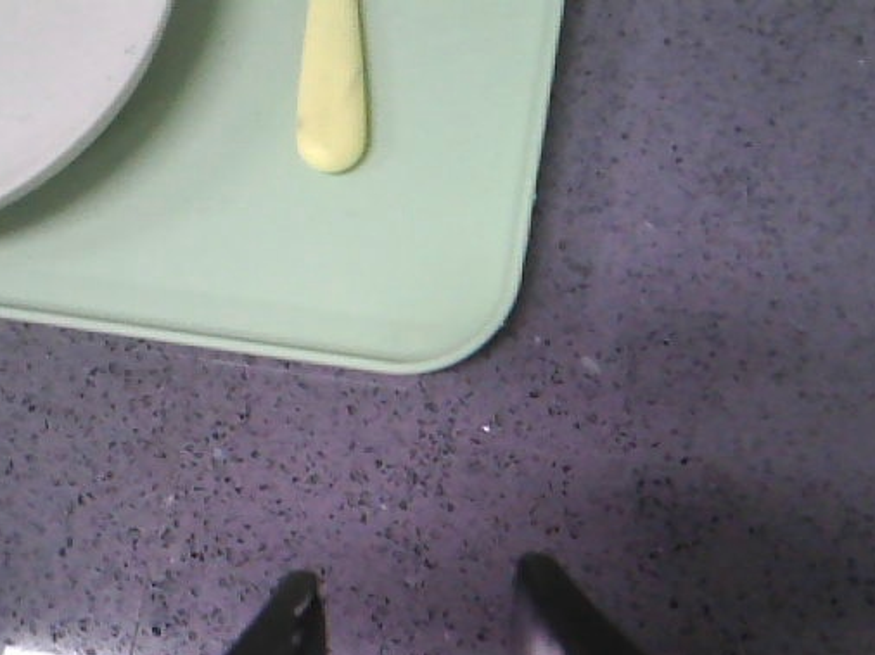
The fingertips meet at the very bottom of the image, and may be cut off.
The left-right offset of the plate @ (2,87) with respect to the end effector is fourteen centimetres to the left.
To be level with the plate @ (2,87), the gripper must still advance twenty centimetres.
